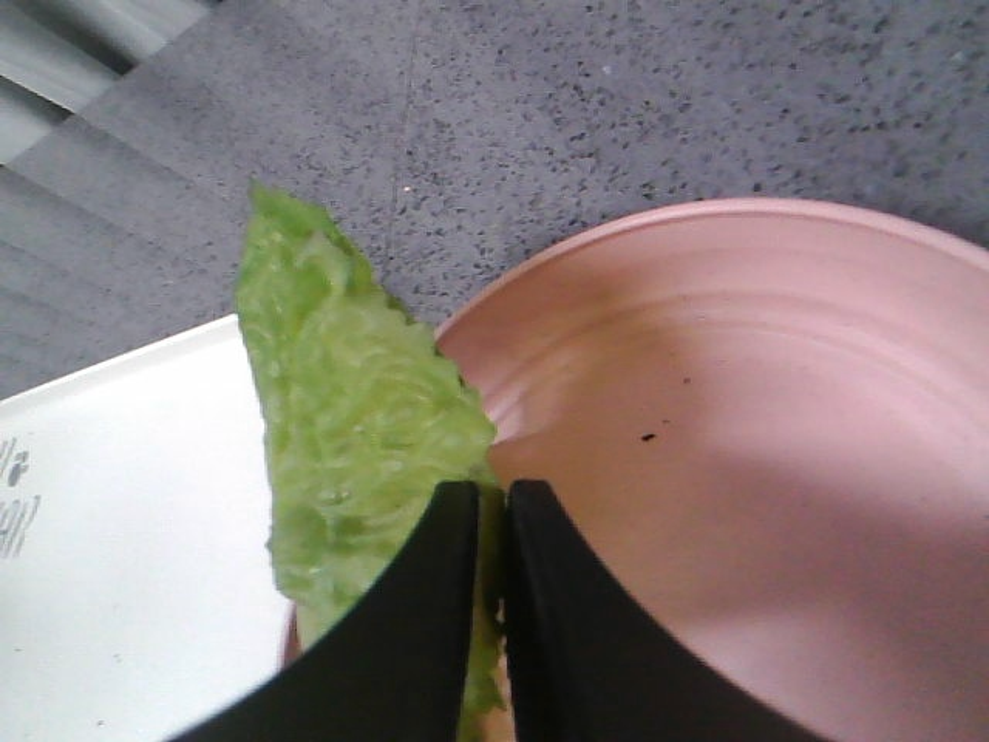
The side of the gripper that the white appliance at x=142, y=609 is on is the left.
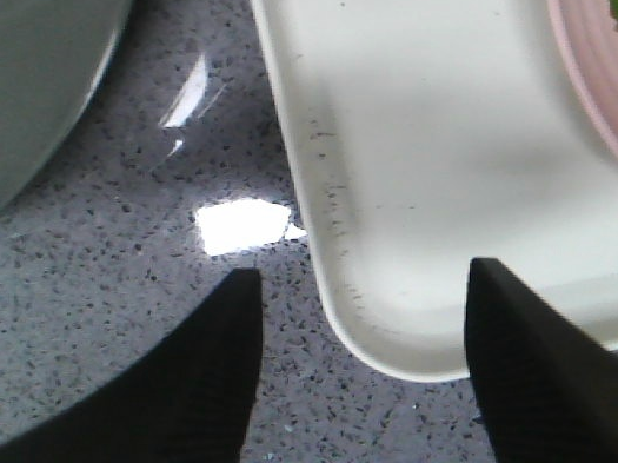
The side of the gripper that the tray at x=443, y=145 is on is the right.
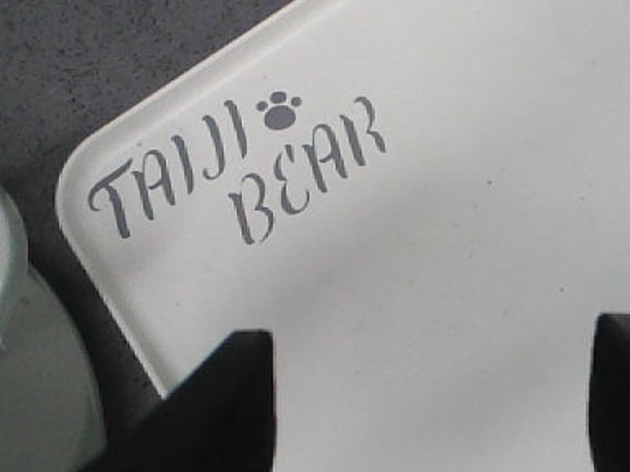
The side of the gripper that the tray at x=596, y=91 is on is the right.
